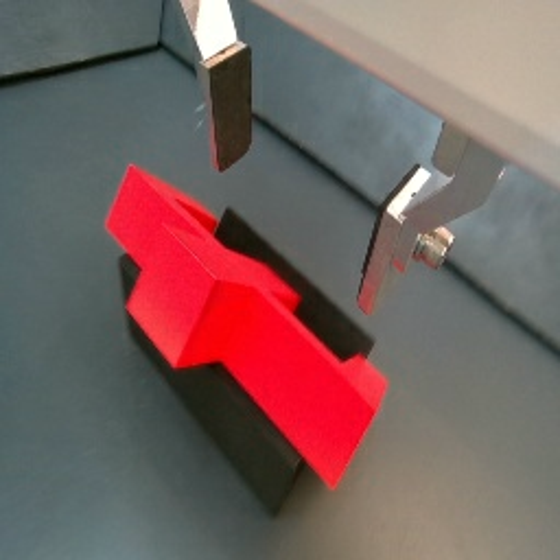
[INFO] the surface at (327, 512) z distance from camera: 18cm.
[INFO] the surface at (486, 278) vs the surface at (112, 451) depth delta: 12cm.
[INFO] farther from camera (the surface at (467, 292) vs the surface at (394, 206)): The surface at (467, 292).
